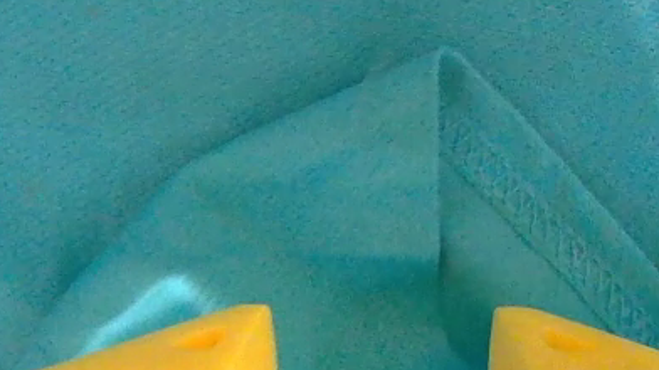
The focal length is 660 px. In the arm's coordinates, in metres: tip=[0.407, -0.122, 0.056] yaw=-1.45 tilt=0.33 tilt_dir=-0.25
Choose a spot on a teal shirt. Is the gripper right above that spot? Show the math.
Teal shirt: at (397, 243)
Spot straight below the gripper: (364, 252)
Offset right in the image: about 0.007 m
Offset up in the image: about 0.002 m
Image right, in the arm's axes = (cos(yaw), sin(yaw)) = (cos(-1.45), sin(-1.45)) = (0.121, -0.993)
Image up, in the arm's axes = (-sin(yaw), cos(yaw)) = (0.993, 0.121)
Move = offset right * image right + offset up * image up = 0.007 * (0.121, -0.993) + 0.002 * (0.993, 0.121) = (0.003, -0.007) m
Target = tip + move = (0.407, -0.122) + (0.003, -0.007) = (0.410, -0.129) m
Length of the move = sqrt(0.003^2 + (-0.007)^2) = 0.008 m
Lined up (within 0.02 m)? 0.008 < 0.02, so yes
